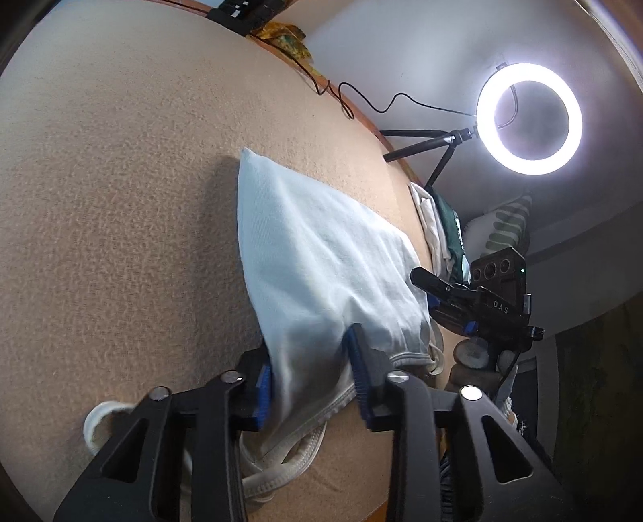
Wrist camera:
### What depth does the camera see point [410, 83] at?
Relative to the camera, point [410, 83] sits at a depth of 36.7 cm.

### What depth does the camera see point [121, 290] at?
Relative to the camera, point [121, 290] sits at a depth of 7.1 cm.

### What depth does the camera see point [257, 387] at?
Relative to the camera, point [257, 387] sits at a depth of 7.6 cm.

